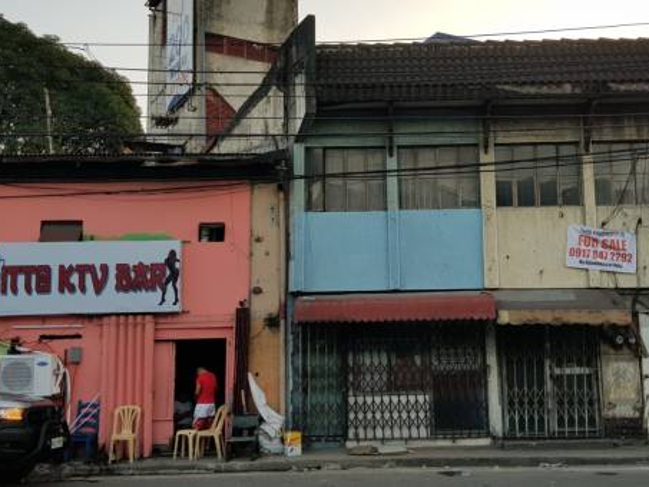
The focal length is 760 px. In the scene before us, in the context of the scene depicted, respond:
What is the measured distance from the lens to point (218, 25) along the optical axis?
25.5 meters

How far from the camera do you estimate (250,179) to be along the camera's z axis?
1483 cm

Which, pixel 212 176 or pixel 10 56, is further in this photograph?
pixel 10 56

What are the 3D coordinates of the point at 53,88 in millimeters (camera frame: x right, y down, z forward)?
(-11252, -6469, 32142)

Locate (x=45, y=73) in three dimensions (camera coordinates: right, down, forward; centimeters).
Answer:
(-1148, -699, 3179)

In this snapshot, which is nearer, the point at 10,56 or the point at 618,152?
the point at 618,152

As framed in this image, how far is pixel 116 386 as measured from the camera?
14.1m

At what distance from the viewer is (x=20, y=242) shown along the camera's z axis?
14.4 m

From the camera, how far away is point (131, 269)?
46.9ft

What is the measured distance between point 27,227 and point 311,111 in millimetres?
5828

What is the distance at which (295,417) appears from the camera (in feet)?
46.3

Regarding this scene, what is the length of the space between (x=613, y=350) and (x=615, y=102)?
15.9ft

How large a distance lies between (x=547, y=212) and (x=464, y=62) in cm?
358

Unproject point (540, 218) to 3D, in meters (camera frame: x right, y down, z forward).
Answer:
(4.20, -0.49, 14.58)

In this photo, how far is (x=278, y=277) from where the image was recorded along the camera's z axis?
14.6m

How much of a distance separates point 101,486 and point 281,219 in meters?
5.85

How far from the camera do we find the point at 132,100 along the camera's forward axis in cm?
3695

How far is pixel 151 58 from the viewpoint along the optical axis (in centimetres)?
3161

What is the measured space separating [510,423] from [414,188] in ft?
15.9

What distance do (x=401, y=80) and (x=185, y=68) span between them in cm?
1233
